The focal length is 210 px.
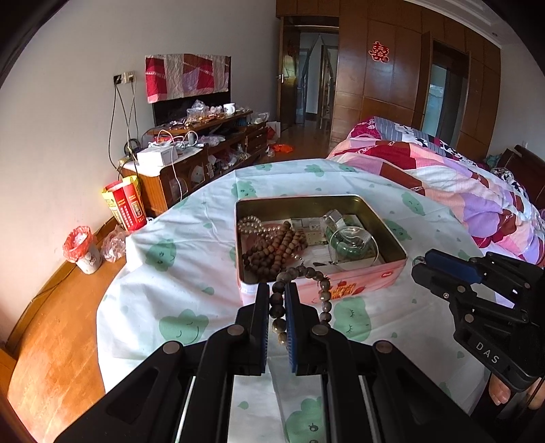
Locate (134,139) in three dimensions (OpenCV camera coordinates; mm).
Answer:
(-971, -659, 1096)

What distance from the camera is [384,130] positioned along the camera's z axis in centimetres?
114.4

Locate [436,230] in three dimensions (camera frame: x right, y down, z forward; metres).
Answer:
(0.312, -0.009, 0.317)

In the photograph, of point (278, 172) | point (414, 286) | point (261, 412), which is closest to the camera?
point (261, 412)

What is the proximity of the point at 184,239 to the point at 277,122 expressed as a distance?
9.404 ft

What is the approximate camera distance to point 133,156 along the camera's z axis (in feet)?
3.397

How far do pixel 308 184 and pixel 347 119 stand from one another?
2.885 m

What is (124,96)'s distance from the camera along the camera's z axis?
867 mm

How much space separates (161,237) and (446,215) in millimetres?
548

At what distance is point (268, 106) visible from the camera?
2610mm

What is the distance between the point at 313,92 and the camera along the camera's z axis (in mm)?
4067

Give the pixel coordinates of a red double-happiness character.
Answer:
(378, 52)

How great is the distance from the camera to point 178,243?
266mm

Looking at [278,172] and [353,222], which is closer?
[353,222]

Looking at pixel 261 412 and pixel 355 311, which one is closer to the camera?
pixel 261 412

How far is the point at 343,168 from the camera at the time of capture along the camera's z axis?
49.0 centimetres

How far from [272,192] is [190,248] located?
195 millimetres

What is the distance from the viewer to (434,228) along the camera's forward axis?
320mm
